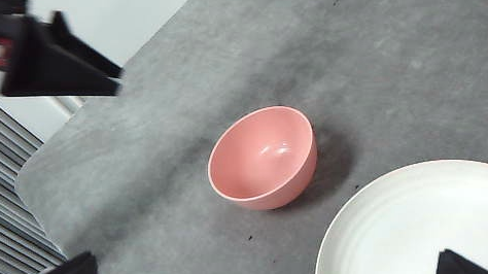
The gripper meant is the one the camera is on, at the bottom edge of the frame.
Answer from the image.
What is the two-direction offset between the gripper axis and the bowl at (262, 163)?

Left 5 mm, then down 131 mm.

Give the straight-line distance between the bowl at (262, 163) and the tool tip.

412 mm.

